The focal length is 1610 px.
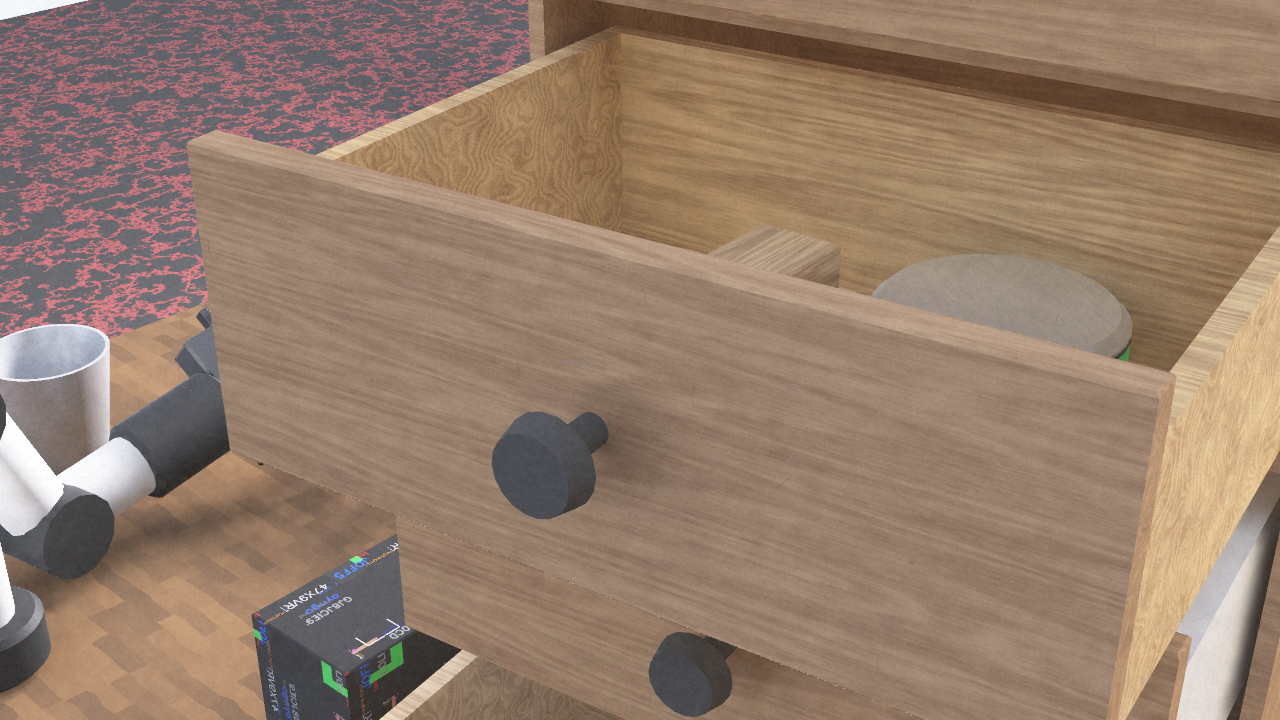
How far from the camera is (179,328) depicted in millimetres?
1392

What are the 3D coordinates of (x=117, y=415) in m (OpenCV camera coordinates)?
(-0.408, 0.043, 1.258)

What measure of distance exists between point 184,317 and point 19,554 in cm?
41.5

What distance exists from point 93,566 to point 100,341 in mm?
209

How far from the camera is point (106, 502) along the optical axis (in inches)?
41.16

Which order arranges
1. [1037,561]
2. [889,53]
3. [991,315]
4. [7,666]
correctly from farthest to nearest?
[7,666]
[889,53]
[991,315]
[1037,561]

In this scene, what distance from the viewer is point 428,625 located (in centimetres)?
61.7

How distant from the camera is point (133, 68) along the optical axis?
4869mm

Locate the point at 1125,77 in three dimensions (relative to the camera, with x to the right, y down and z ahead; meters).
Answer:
(0.149, -0.087, 0.495)

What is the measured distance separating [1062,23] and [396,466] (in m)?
0.240

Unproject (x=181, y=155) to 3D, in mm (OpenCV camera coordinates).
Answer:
(-1197, -534, 4208)

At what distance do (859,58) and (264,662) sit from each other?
39.7cm

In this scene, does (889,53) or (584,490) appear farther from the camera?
(889,53)

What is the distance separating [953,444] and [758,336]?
2.06 inches

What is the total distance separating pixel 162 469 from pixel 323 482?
2.029 feet

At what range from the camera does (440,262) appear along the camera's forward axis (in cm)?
43.0

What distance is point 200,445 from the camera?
3.586 feet

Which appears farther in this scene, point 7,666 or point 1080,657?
point 7,666

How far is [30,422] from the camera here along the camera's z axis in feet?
3.764

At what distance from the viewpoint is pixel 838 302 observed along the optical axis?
370 millimetres

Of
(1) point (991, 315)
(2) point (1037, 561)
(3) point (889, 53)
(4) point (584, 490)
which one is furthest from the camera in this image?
(3) point (889, 53)

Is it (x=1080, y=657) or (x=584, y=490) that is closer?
(x=1080, y=657)

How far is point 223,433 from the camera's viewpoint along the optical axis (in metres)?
1.106
